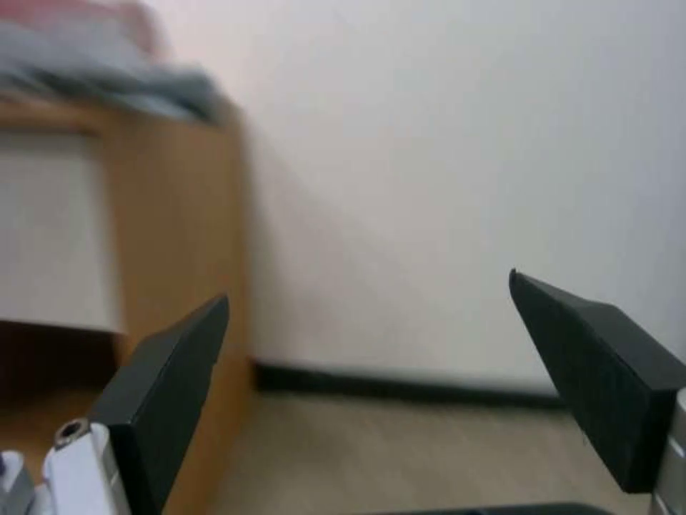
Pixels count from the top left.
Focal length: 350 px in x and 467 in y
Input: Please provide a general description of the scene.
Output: The view shows a blurry room with a pale wall, a dark baseboard and a beige floor. A piece of brown, wood-coloured furniture stands on the left with grey and reddish material on top of it. Two dark gripper fingers extend into the view from the left and right sides.
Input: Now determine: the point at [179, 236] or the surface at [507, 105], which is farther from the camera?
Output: I'd go with the surface at [507, 105].
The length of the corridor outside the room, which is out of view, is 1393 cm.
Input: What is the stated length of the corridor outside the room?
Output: 1393 cm.
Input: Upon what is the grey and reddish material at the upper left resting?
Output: On the brown wood-coloured furniture.
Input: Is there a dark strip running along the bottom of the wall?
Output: Yes, a dark strip runs along the base of the wall.
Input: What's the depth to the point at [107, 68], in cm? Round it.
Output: Around 32 cm.
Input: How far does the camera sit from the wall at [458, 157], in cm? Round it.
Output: Roughly 64 cm from the viewpoint.
